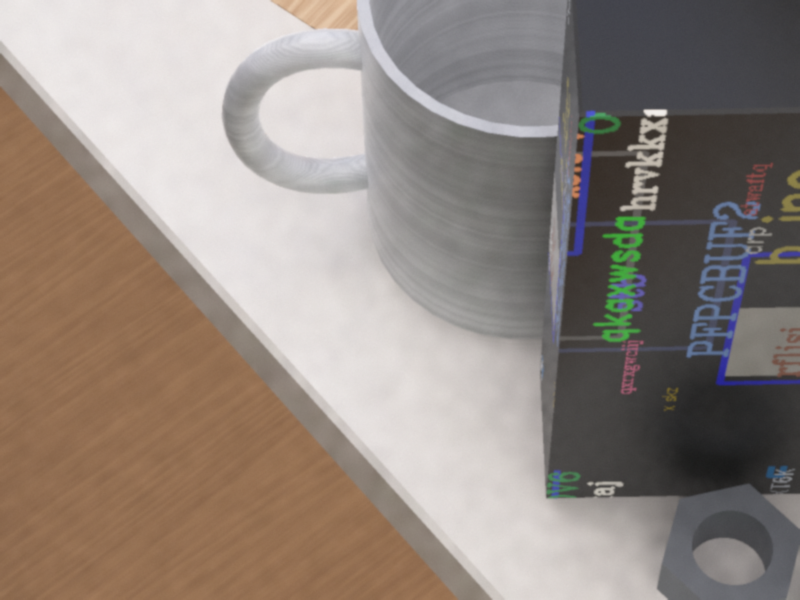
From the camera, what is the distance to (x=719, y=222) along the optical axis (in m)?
0.514

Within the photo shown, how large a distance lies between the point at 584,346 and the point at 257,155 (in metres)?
0.121

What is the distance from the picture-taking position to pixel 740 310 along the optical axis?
0.547 metres

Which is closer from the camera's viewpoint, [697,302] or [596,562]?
[697,302]

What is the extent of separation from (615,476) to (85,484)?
0.932m

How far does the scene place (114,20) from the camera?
2.343 feet

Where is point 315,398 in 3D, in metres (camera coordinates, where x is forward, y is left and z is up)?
(0.652, 0.023, -0.027)

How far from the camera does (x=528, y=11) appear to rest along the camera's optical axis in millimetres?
666

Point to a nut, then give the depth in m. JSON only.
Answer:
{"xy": [732, 522], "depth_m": 0.620}

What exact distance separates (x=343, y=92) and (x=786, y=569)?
0.195 metres

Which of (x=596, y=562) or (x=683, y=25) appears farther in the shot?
(x=596, y=562)

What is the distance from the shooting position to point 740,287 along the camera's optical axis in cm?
53.8

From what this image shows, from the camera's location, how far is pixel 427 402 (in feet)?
2.132

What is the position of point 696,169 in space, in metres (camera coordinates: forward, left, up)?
(0.496, -0.061, 0.027)

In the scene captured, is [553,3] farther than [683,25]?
Yes

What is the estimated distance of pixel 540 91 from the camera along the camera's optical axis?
69.3cm

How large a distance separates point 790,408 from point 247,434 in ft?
3.160

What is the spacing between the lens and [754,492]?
0.616 m
